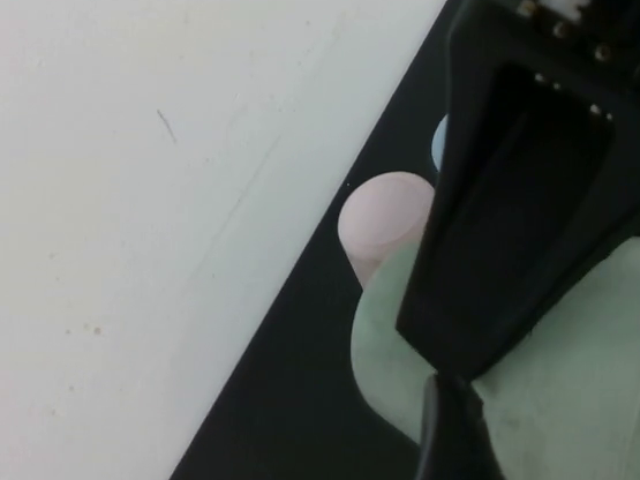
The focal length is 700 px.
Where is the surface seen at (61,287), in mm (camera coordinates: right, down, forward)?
(-169, 31, 464)

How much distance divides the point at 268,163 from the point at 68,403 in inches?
9.38

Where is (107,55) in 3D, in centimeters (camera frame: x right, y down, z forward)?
(-13.7, -11.9, 45.9)

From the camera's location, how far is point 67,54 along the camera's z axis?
0.440m

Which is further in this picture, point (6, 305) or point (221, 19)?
point (221, 19)

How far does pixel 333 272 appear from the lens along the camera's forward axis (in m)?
0.595

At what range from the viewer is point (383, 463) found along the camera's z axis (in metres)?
0.471

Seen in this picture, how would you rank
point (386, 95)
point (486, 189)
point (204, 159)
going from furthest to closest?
point (386, 95)
point (204, 159)
point (486, 189)

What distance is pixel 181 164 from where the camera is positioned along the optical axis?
0.517m

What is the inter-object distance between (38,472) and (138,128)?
24.2cm

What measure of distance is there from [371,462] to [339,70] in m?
0.336

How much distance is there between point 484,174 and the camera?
15.1 cm

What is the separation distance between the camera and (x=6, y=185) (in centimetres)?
42.6

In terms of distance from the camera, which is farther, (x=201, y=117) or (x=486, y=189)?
(x=201, y=117)

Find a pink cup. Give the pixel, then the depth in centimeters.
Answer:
(381, 211), 39.9 centimeters

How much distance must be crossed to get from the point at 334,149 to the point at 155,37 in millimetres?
208

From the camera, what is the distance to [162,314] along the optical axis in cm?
52.7

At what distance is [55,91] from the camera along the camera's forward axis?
0.438 meters
